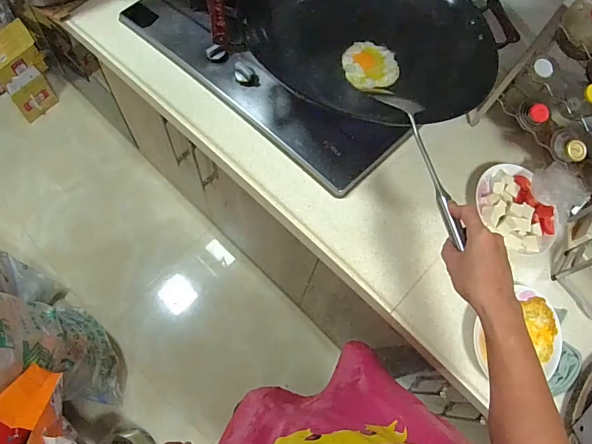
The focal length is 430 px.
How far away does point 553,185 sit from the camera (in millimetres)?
739

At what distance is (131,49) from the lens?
2.908 ft

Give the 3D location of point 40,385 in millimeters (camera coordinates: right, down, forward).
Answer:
(-643, 381, 877)

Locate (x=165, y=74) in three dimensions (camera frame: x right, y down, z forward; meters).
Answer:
(-0.279, -0.323, 0.862)

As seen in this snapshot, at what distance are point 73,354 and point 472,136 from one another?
3.907 ft

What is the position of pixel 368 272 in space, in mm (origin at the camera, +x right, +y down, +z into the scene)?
(122, 84, 720)

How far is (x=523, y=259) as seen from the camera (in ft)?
2.415

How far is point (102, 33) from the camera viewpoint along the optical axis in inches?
35.58

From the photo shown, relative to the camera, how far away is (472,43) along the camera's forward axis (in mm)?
735

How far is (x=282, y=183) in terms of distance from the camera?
769 millimetres

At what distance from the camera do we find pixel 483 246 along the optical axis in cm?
45.3

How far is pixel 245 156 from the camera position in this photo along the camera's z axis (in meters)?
0.793

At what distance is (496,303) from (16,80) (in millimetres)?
1900

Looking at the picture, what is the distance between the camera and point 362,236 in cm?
73.8

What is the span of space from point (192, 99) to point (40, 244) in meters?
1.100
